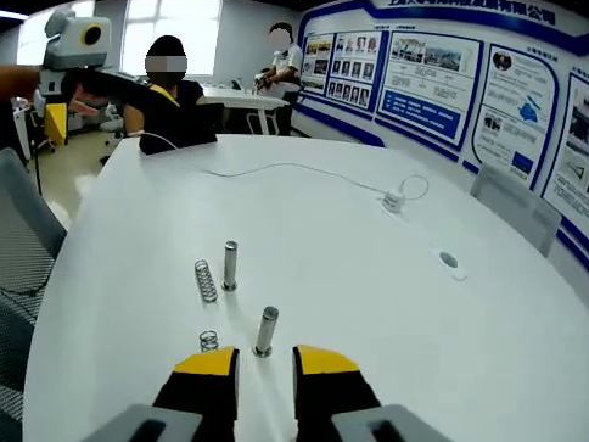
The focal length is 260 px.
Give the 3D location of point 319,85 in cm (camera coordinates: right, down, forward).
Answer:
(43.2, -210.2, 360.3)

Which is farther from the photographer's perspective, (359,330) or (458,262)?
(458,262)

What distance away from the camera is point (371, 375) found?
19.9 cm

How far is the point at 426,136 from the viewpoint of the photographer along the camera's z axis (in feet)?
7.03

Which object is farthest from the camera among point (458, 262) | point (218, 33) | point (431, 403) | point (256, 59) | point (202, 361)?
point (256, 59)

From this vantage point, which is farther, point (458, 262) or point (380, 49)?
point (380, 49)

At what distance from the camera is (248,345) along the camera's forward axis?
8.14 inches

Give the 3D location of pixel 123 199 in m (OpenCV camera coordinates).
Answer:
(-0.286, -0.039, 0.362)

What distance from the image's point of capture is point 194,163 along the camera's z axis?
0.54 m

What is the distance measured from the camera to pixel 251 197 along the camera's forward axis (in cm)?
44.2

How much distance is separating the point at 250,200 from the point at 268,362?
0.29 metres

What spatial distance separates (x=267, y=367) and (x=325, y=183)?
43.6 cm

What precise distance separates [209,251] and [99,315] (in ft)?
0.51

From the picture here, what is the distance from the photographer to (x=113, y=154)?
527mm

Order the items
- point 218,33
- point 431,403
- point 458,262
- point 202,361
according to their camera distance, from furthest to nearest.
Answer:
point 218,33
point 458,262
point 431,403
point 202,361

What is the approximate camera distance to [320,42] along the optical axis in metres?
3.36

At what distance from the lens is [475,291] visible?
0.33 metres

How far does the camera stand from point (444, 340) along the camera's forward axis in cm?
24.4

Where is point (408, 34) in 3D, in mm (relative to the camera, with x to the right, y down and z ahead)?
(1260, -1945, 1977)

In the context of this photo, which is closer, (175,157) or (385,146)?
(175,157)

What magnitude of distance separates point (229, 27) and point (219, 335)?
15.761 ft

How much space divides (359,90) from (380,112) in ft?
1.57

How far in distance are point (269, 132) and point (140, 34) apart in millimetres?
3158
